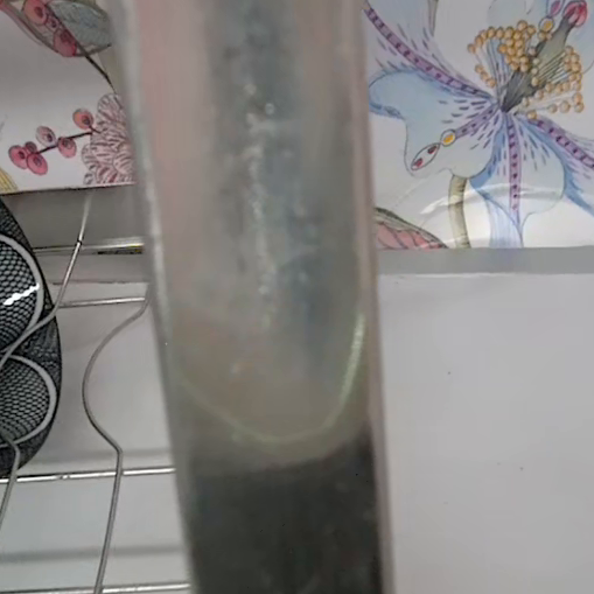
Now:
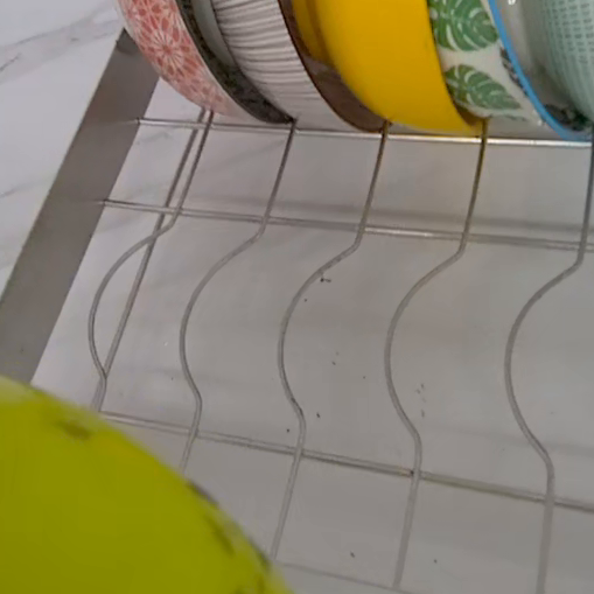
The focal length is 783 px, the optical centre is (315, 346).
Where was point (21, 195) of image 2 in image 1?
out of view
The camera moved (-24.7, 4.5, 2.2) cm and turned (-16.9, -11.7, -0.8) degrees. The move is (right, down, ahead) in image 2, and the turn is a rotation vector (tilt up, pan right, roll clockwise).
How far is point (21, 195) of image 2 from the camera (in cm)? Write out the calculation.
In image 1: out of view, so can't triangulate
Depth by eye ≈ 39.2 cm
